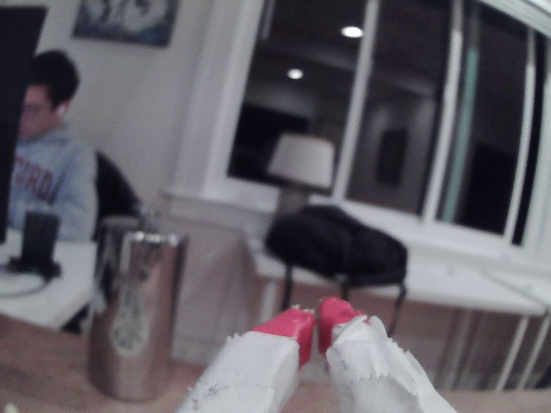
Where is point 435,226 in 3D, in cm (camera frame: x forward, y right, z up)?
(162.0, 57.4, -7.1)

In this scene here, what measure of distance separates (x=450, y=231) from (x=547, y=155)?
0.560 meters

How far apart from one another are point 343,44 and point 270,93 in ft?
1.008

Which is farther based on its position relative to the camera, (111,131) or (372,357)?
(111,131)

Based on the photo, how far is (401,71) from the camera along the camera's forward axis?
1548 mm

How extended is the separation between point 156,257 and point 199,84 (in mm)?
1081

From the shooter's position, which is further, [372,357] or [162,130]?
[162,130]

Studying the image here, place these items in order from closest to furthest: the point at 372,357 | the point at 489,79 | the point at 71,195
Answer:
the point at 372,357 → the point at 71,195 → the point at 489,79

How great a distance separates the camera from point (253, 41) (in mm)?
1466

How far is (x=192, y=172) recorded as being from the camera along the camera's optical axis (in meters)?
1.462

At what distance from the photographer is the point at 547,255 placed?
1.658m

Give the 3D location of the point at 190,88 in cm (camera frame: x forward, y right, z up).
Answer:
(145.4, -27.0, 38.1)

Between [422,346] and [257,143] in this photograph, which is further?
[422,346]

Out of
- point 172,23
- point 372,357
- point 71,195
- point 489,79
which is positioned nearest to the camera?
point 372,357

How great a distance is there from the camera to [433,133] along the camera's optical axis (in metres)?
1.596

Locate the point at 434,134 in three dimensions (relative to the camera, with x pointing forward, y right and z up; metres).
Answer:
(1.596, 0.568, 0.260)

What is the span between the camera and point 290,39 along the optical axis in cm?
148.3

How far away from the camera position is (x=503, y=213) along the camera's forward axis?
166.3 centimetres

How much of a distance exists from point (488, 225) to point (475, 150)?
29.7cm

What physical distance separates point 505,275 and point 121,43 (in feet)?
5.187

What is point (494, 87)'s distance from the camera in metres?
1.584

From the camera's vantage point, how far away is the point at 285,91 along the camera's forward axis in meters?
1.504

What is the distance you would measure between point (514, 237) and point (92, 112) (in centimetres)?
162.6
